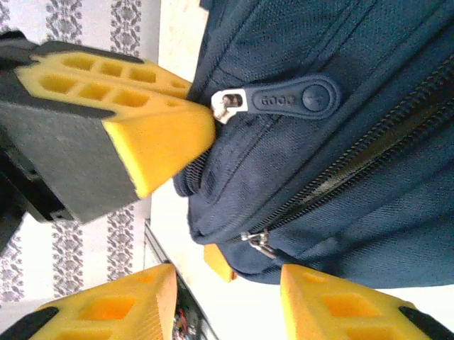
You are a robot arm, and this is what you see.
So if I just push forward from here, do I pass within 0.03 m of the metal zip slider at <257, 243>? (yes/no) Yes
how much further does the gripper need to advance to be level with the metal zip slider at <257, 243>
Tell me briefly. Approx. 0.032 m.
